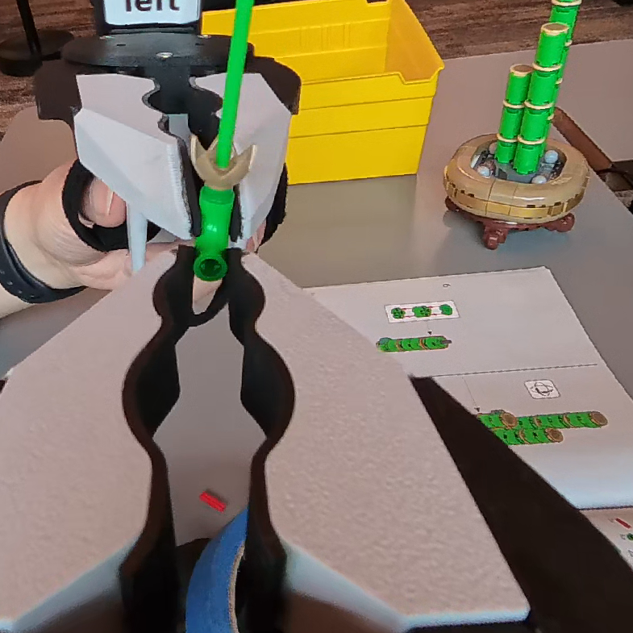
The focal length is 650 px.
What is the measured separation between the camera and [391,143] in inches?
22.85

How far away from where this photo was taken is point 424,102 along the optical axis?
1.817ft

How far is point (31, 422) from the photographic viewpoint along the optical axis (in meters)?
0.08

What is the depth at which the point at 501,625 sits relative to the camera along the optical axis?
68 millimetres

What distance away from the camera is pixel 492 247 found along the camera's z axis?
1.696 feet

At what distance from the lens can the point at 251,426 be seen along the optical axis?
0.39 meters

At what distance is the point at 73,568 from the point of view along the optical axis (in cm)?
6.6

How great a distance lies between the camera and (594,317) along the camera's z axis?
463 millimetres
